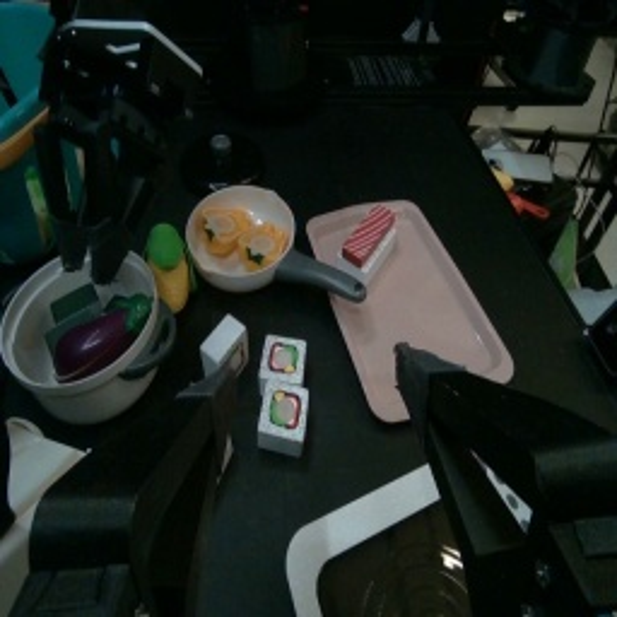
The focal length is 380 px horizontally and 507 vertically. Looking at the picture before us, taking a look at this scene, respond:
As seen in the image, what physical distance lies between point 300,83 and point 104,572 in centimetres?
61.1

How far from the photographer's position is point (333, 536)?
0.241 m

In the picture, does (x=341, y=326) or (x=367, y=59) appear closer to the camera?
(x=341, y=326)

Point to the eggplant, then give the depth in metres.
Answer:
[100,348], 0.299 metres

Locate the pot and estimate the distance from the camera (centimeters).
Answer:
(34, 362), 31.1 centimeters

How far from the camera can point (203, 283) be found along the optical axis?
398 millimetres

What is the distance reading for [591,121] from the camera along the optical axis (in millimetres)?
1334

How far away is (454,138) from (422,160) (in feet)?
0.258

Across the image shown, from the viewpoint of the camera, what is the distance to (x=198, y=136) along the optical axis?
0.548 metres

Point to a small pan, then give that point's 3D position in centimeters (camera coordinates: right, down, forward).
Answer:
(242, 237), at (-7.2, -6.0, 40.7)

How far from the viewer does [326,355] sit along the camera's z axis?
0.360 metres

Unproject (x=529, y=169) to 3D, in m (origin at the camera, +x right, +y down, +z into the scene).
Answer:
(0.468, -0.227, 0.799)

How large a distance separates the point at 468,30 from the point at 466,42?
22 mm

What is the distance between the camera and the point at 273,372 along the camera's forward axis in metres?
0.319

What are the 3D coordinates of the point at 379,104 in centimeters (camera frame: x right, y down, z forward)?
(11.6, -25.6, 62.1)

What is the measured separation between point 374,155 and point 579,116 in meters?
1.216

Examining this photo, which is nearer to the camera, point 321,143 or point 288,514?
point 288,514

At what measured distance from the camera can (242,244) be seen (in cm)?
40.0

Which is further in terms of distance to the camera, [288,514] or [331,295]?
[331,295]

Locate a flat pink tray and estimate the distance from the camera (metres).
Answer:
[447,314], 0.391 metres

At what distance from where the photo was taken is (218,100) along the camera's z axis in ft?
1.931
